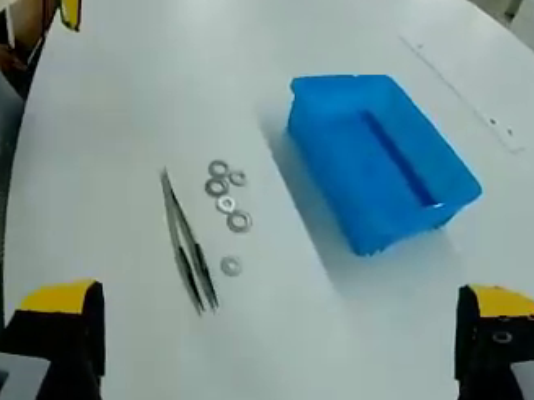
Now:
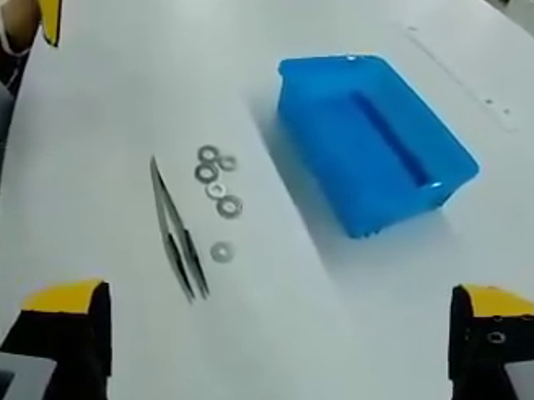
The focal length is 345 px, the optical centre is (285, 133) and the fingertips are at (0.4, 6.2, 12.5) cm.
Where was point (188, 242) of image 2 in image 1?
[198, 255]
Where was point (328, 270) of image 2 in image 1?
[334, 288]
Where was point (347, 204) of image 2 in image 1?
[354, 222]
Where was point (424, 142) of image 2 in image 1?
[429, 162]
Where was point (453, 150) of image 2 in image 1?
[457, 170]
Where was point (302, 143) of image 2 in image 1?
[311, 161]
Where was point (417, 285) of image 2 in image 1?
[419, 306]
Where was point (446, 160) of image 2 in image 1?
[451, 180]
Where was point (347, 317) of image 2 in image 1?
[352, 334]
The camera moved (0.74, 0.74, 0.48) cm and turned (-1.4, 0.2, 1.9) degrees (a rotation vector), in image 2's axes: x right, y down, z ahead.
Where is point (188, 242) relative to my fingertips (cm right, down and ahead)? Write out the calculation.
In image 1: (198, 255)
Lens distortion: too large to triangulate
Estimated depth ≈ 22.0 cm
Right of the camera ≈ -6.6 cm
Down from the camera ≈ 7.4 cm
Offset = (right, down, depth) - fingertips = (-6.6, 7.4, 22.0) - (0.4, 6.2, 12.5) = (-7.0, 1.2, 9.5) cm
Between the fingers? no
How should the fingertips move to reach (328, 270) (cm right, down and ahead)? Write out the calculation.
In image 1: (334, 288)
Lens distortion: too large to triangulate
Estimated depth ≈ 22.6 cm
Right of the camera ≈ 3.0 cm
Down from the camera ≈ 9.6 cm
Offset = (right, down, depth) - fingertips = (3.0, 9.6, 22.6) - (0.4, 6.2, 12.5) = (2.6, 3.4, 10.1) cm
Between the fingers? no
